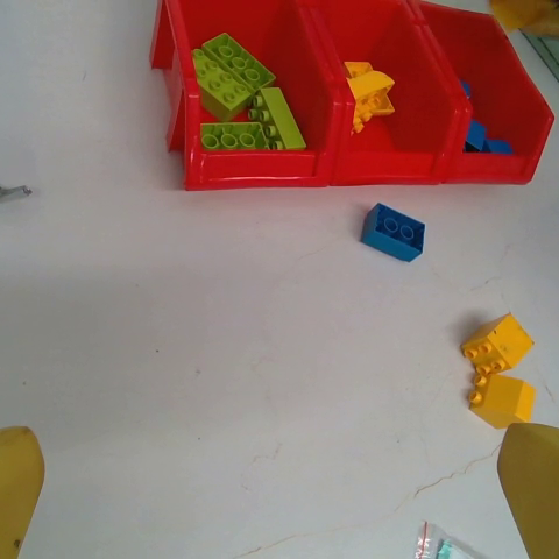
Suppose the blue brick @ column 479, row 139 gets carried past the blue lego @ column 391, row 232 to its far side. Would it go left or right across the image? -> Left
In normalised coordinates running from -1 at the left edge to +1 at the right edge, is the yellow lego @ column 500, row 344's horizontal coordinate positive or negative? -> Positive
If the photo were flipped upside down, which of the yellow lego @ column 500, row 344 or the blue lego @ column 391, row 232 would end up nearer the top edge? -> The yellow lego
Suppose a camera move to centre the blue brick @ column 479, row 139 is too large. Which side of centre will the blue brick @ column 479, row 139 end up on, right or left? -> Left
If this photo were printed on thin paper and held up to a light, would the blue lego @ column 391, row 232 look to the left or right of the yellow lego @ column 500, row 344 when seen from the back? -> Right
